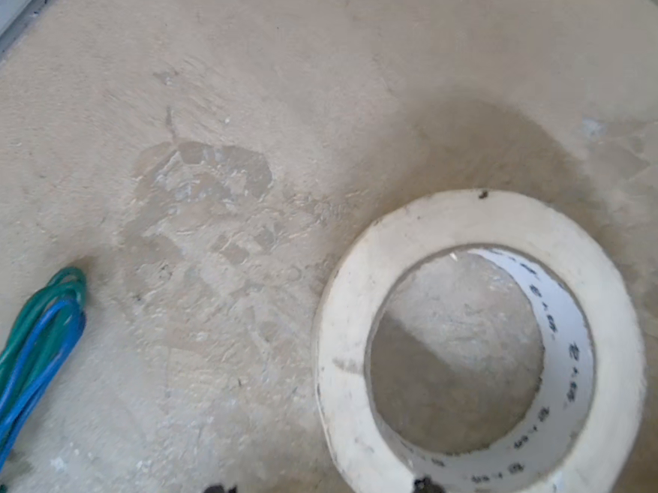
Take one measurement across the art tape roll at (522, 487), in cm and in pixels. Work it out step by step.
Real size: about 11.3 cm
Opposite edges: (316, 371), (643, 371)
Size in pixels = 643 - 316 = 327 px
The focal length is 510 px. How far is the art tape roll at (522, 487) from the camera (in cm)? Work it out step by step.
Distance from the camera = focal length * real size / size in pixels = 510 * 11.3 / 327 = 17.6 cm
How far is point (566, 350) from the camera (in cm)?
19.0
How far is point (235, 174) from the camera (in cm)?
21.1
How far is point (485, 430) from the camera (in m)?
0.206
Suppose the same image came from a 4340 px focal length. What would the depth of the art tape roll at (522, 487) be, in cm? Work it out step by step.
Distance from the camera = focal length * real size / size in pixels = 4340 * 11.3 / 327 = 150.0 cm
